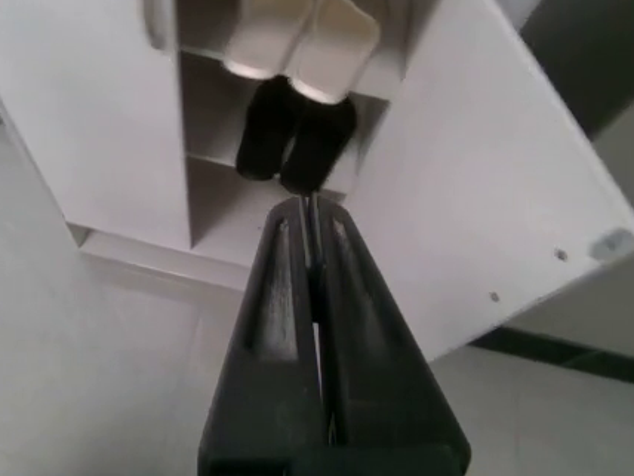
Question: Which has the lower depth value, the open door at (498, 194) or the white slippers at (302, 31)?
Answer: the open door

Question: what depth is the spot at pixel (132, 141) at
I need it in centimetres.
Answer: 69.4 centimetres

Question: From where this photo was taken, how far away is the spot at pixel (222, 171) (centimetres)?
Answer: 107.6 centimetres

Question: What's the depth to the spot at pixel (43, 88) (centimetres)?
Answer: 61.3 centimetres

